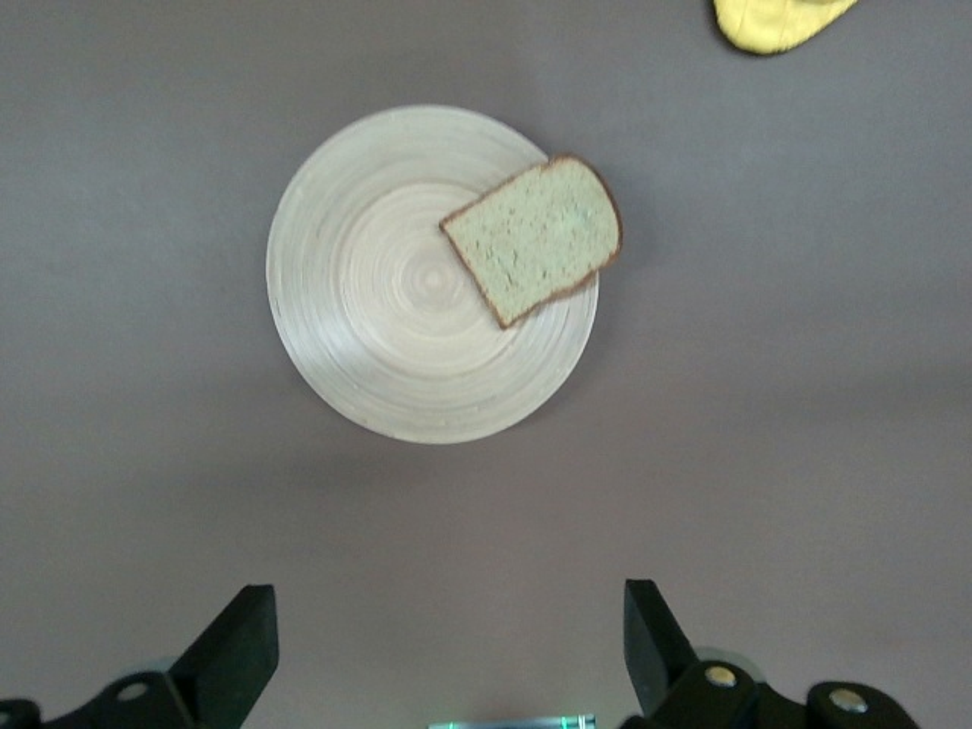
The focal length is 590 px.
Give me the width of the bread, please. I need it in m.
0.140

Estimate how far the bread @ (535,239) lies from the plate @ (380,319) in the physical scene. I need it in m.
0.169

